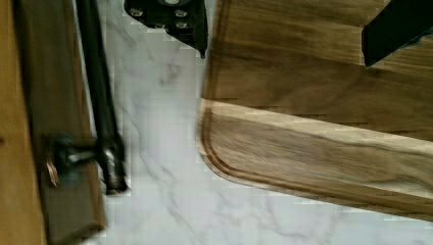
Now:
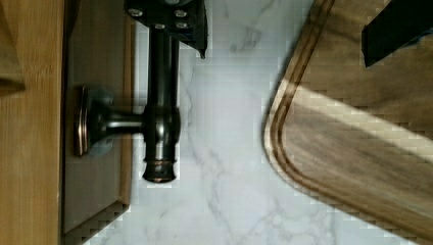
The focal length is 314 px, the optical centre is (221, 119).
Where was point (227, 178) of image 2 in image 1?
[178, 185]
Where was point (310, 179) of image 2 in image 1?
[239, 170]
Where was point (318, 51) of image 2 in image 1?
[221, 72]
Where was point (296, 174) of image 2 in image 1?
[228, 169]
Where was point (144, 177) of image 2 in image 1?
[106, 194]
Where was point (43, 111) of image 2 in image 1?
[19, 157]
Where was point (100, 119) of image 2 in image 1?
[65, 158]
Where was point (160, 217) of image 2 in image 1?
[133, 230]
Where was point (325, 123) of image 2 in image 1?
[239, 125]
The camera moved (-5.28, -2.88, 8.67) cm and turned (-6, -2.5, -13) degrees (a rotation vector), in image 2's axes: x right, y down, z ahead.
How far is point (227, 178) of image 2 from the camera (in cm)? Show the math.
Match in image 1: (178, 185)
Lens distortion: small
Without the rotation = (178, 185) rotated by (6, 2.5, 13) degrees = (183, 142)
Disparity in x = 183 - 227 = -44 px
Pixels from centre = 183 - 221 = -38 px
Depth = (focal length * move right - pixels from centre * move ahead) / disparity = (314 * (-5.28) - (-38) * 8.67) / (-44) = (-1657.92 - (-329.46)) / (-44) = -1328.46 / (-44) = 30.2 cm
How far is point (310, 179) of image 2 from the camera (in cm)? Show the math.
Match in image 1: (239, 170)
Lens distortion: small
Without the rotation = (239, 170) rotated by (6, 2.5, 13) degrees = (244, 141)
Disparity in x = 244 - 310 = -66 px
Pixels from centre = 244 - 221 = 23 px
Depth = (focal length * move right - pixels from centre * move ahead) / disparity = (314 * (-5.28) - 23 * 8.67) / (-66) = (-1657.92 - 199.41) / (-66) = -1857.33 / (-66) = 28.1 cm
